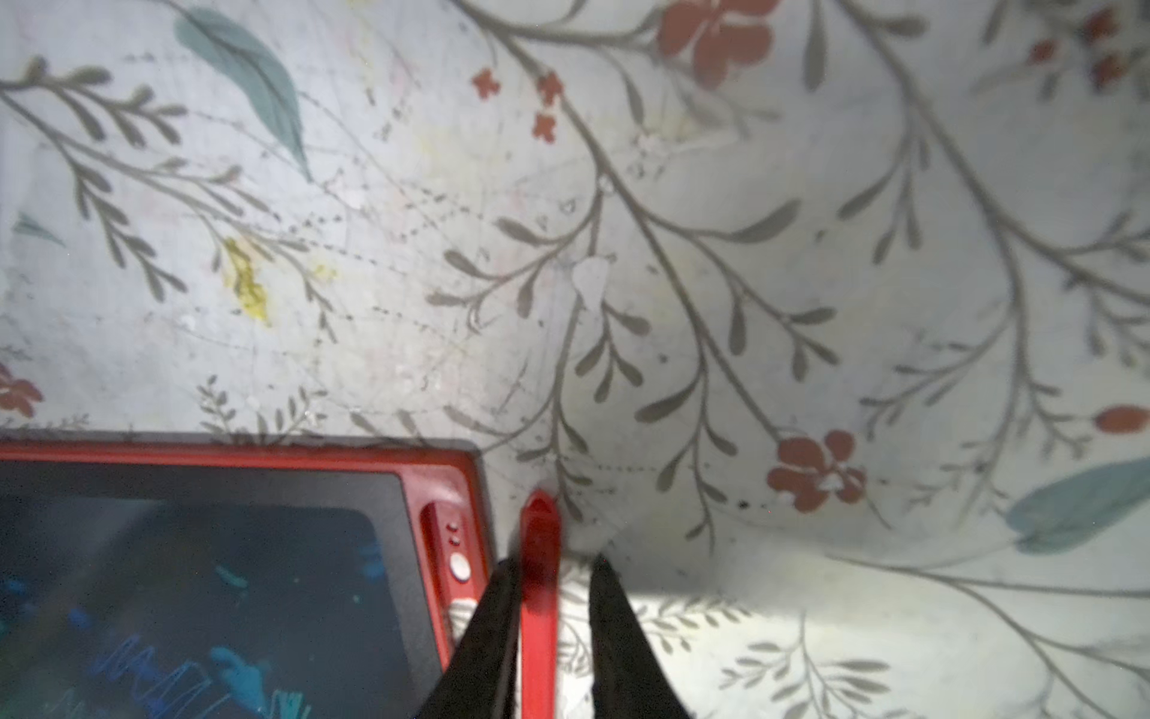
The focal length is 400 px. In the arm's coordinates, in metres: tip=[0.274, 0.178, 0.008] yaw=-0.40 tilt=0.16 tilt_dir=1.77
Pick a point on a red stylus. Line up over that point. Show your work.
Red stylus: pixel (540, 549)
Where the gripper would land: (559, 582)
Offset right in the picture ~ -0.005 m
Offset up in the picture ~ 0.011 m
Picture right, in the arm's axes = (cos(yaw), sin(yaw)) = (cos(-0.40), sin(-0.40)) = (0.921, -0.389)
Picture up, in the arm's axes = (-sin(yaw), cos(yaw)) = (0.389, 0.921)
Move = offset right * picture right + offset up * picture up = -0.005 * (0.921, -0.389) + 0.011 * (0.389, 0.921) = (0.000, 0.012) m
Goal = tip + move = (0.274, 0.178) + (0.000, 0.012) = (0.274, 0.190) m
Length of the move = sqrt(0.000**2 + 0.012**2) = 0.012 m
Lined up before moving (within 0.02 m)? 0.012 < 0.02, so yes
